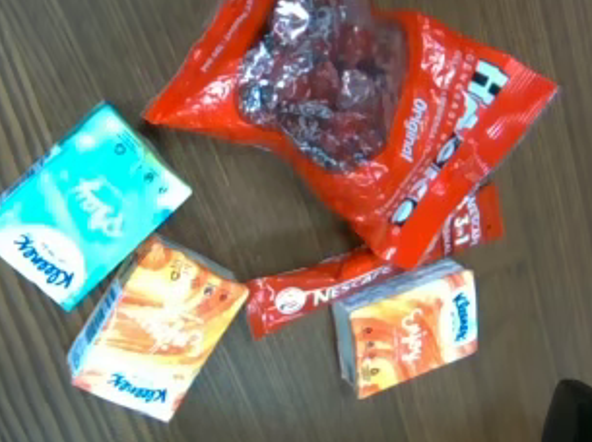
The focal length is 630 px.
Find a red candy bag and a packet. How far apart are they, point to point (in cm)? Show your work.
Red candy bag: at (319, 78), depth: about 26.2 cm
Packet: at (173, 299), depth: about 27.6 cm
Difference across the image: about 11.3 cm
Depth difference = 27.6 - 26.2 = 1.4 cm
Distance = sqrt(difference across the image^2 + depth difference^2) = sqrt(11.3^2 + 1.4^2) = 11.4 cm
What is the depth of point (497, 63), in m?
0.294
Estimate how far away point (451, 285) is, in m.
0.326
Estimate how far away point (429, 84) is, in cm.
28.4
